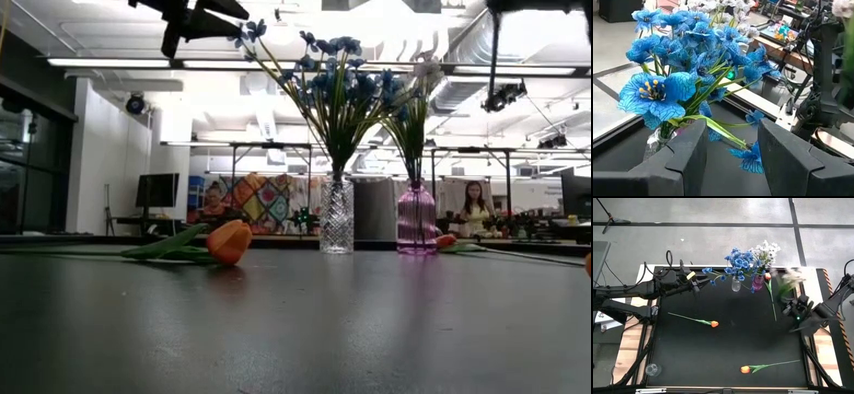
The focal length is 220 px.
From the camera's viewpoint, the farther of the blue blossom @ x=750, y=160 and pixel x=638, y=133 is pixel x=638, y=133.
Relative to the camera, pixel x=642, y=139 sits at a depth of 0.503 m.
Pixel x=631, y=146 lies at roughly 0.477 m from the camera.
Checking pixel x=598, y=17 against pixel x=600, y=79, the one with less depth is pixel x=600, y=79.
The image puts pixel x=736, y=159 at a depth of 0.550 m.
